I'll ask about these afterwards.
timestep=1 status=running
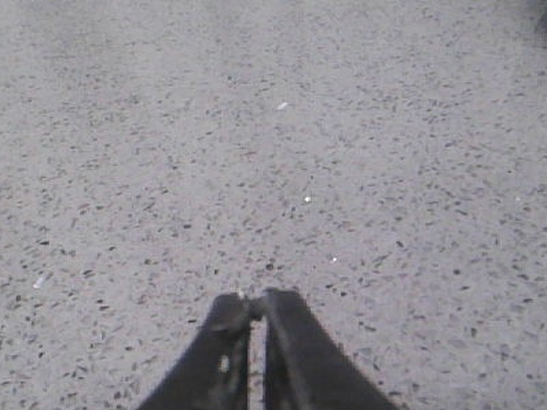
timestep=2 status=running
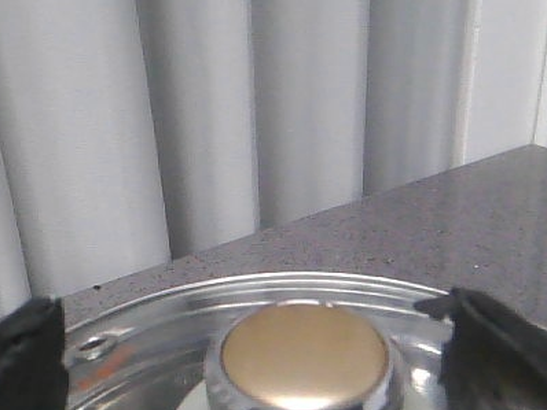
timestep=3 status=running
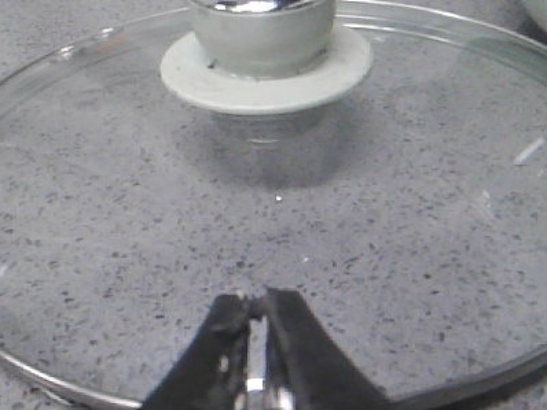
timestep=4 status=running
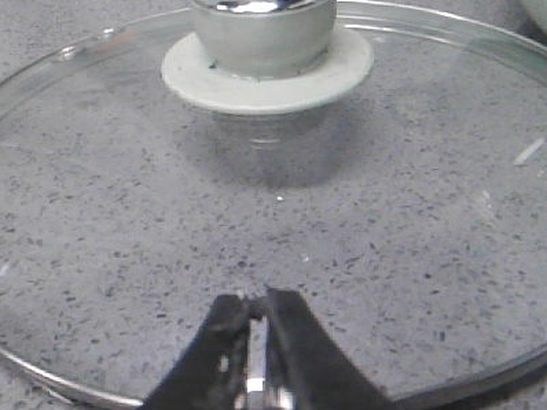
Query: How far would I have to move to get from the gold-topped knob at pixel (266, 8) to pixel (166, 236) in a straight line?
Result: Approximately 7.5 cm.
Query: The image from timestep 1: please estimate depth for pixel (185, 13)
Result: The camera is 37.5 cm from pixel (185, 13).
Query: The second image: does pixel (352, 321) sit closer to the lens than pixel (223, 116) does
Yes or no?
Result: yes
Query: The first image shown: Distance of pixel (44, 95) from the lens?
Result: About 30.8 cm from the camera.
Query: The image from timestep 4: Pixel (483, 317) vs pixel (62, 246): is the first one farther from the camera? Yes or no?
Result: no
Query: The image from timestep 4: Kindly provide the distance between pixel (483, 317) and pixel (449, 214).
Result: Estimated: 4.3 cm.
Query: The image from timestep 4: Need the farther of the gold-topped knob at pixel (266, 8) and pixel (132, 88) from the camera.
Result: pixel (132, 88)
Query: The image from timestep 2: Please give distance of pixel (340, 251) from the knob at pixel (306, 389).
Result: About 43.6 cm.
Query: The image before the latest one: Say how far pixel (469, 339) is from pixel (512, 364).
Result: About 1.2 cm, straight-line.
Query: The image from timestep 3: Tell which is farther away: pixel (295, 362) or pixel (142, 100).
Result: I'd go with pixel (142, 100).
